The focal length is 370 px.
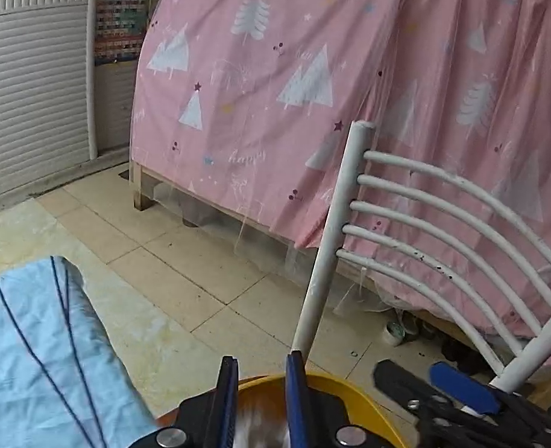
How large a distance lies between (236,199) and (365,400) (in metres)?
1.106

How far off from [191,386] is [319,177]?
2.509 feet

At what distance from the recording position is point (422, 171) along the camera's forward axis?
0.424m

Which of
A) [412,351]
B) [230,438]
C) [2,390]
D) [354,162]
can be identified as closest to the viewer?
[230,438]

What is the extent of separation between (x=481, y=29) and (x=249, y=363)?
4.191 feet

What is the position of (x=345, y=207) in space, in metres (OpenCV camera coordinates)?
(0.092, -0.023, 0.488)

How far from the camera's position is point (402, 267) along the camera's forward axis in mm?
1088

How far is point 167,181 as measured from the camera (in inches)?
60.88

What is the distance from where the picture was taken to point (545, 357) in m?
0.317

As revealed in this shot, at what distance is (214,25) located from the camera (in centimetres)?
125.9

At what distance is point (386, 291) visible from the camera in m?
1.088

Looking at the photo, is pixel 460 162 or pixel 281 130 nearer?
pixel 460 162

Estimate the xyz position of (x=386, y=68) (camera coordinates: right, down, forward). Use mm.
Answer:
(340, -487, 1043)

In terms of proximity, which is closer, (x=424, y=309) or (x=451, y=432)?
(x=451, y=432)

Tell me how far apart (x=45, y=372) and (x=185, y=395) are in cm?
89.3

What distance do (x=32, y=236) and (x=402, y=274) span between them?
5.381 feet

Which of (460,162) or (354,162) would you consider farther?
(460,162)

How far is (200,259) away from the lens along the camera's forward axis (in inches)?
60.13

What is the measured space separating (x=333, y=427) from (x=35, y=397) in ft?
0.635

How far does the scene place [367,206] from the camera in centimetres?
47.6

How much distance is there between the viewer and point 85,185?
1928mm

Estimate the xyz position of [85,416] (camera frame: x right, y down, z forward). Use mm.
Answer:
(-110, 108, 172)

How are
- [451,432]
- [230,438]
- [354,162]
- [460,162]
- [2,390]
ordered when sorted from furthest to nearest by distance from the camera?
[460,162], [354,162], [2,390], [451,432], [230,438]
